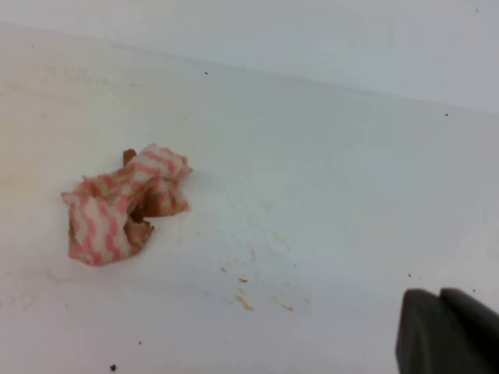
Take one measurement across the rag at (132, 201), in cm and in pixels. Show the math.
Physical size ≈ 10.7 cm
Opposite edges: (68, 243), (188, 165)
Apparent size = √((188 − 68)² + (243 − 165)²) = 143 px
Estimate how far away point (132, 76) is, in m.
0.522
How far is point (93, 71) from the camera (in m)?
0.517
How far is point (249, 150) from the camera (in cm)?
45.0
